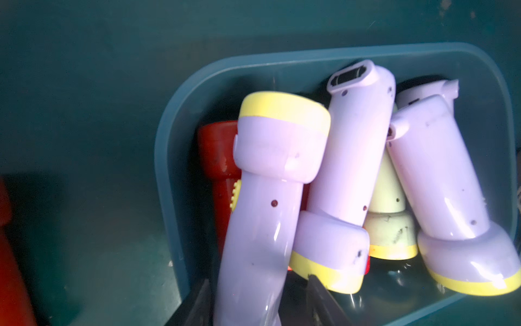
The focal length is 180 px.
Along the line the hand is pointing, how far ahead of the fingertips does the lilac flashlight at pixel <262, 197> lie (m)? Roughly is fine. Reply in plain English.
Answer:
The forward distance from the fingertips along the gripper's axis to the lilac flashlight at pixel <262, 197> is 0.01 m.
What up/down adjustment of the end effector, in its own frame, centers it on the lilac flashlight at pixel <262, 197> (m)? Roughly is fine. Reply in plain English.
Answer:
For the arm to point straight at the lilac flashlight at pixel <262, 197>, its up/down shift in the gripper frame is 0.04 m up.
